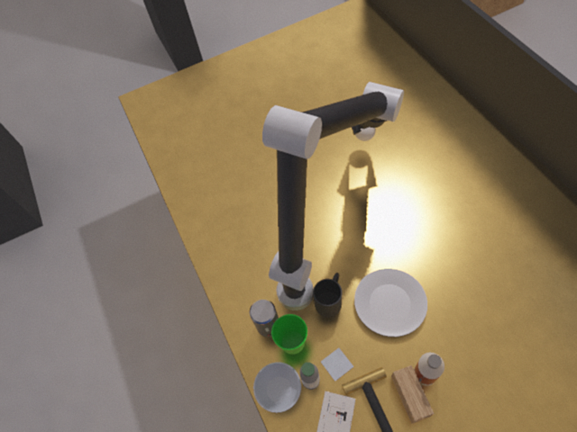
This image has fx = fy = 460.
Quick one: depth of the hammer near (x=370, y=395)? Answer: about 111.7 centimetres
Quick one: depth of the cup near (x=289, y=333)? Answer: about 123.4 centimetres
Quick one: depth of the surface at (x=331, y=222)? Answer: about 139.8 centimetres
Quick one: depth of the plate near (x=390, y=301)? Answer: about 125.2 centimetres
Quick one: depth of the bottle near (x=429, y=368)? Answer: about 105.1 centimetres
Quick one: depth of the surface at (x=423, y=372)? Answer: about 106.6 centimetres
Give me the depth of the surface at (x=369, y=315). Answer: about 123.3 centimetres
